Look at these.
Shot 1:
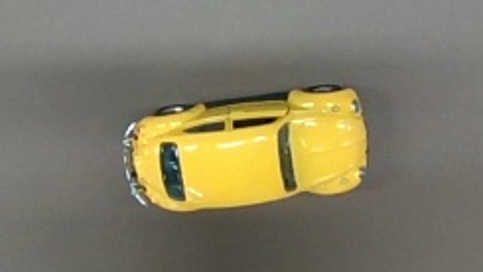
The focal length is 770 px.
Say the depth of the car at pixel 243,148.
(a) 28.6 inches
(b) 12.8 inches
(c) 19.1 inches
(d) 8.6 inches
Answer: (b) 12.8 inches
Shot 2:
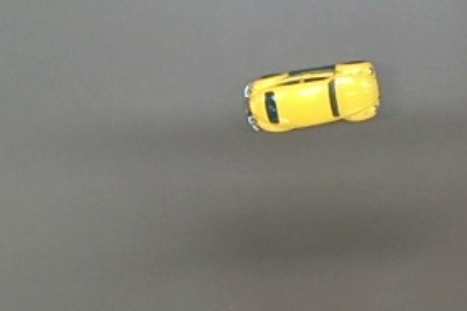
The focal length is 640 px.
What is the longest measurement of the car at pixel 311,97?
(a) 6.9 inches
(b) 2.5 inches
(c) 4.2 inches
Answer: (c) 4.2 inches
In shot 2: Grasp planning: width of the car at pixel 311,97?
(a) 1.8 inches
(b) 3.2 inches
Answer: (a) 1.8 inches
